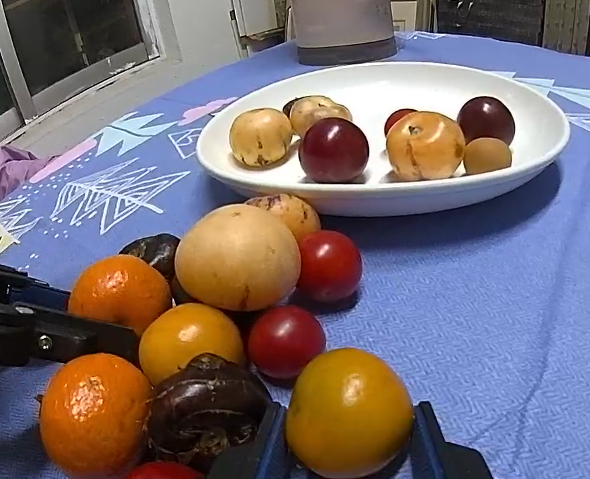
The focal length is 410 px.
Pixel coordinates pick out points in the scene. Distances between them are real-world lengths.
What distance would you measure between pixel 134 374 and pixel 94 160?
0.39 m

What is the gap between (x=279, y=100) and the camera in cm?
36.1

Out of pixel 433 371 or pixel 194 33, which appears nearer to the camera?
pixel 433 371

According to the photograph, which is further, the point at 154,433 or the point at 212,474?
the point at 154,433

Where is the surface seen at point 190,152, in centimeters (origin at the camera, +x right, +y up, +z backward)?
(-9.7, 8.3, -37.2)

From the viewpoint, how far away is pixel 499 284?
166mm

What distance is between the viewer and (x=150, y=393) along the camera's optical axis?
123 millimetres

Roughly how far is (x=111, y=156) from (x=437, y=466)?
0.45 meters

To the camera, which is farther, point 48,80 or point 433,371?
point 48,80

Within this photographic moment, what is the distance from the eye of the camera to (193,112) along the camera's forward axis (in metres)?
0.50

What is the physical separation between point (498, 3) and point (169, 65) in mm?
1198

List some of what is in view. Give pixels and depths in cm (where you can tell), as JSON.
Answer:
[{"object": "yellow-orange fruit", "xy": [348, 414], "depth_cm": 9.6}, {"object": "white plate", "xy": [542, 152]}]

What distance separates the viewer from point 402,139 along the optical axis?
21.4 centimetres

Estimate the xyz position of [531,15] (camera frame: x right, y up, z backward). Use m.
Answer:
(0.763, 0.826, -1.107)

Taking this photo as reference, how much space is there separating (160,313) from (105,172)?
0.964 feet

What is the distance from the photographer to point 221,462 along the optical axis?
8.6 centimetres

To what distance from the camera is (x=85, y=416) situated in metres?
0.11

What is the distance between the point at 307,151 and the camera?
229 millimetres
